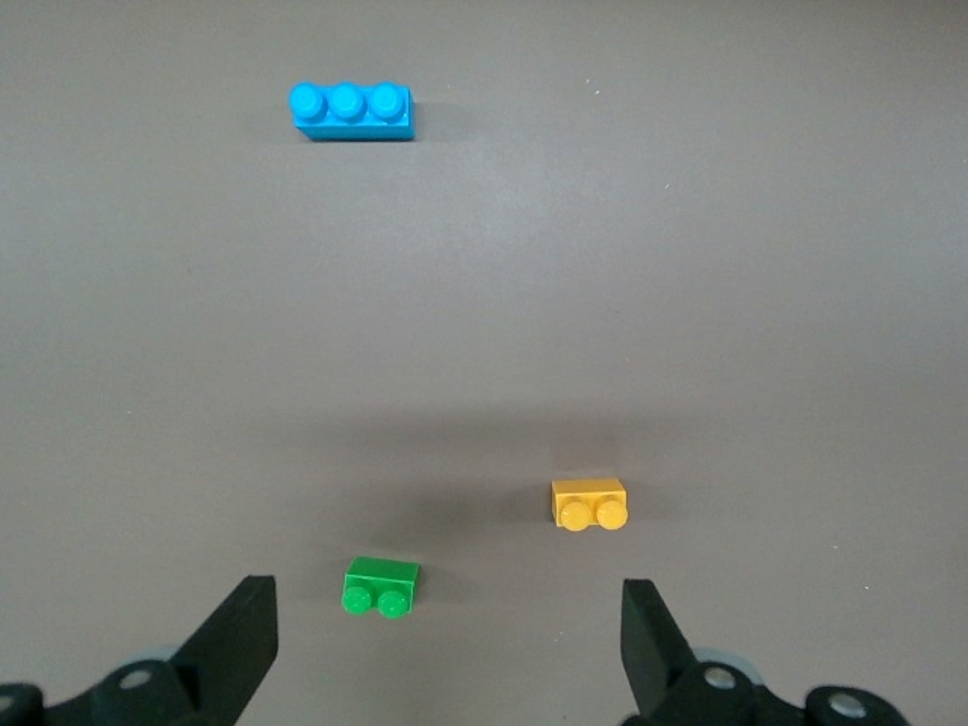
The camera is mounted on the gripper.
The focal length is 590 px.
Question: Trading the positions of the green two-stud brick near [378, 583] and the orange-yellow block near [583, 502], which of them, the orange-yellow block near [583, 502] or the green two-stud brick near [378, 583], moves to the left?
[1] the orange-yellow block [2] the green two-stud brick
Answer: 1

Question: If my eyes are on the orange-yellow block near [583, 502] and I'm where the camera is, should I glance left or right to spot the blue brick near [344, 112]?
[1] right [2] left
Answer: 2

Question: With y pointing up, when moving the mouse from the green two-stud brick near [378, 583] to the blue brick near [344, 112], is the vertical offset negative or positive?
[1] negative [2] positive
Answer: 2

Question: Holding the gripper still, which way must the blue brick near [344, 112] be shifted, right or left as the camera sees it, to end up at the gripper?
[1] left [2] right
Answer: 2

